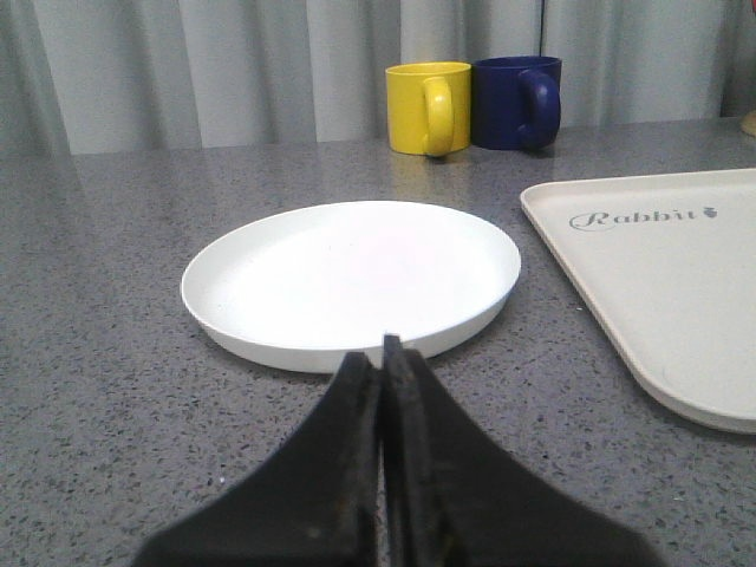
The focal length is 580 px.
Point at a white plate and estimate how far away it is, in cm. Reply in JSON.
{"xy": [300, 288], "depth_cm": 33.7}
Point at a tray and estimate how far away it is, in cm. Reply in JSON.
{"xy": [655, 248], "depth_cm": 34.4}
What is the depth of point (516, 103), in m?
0.558
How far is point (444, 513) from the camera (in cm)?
6.4
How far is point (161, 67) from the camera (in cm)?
65.5
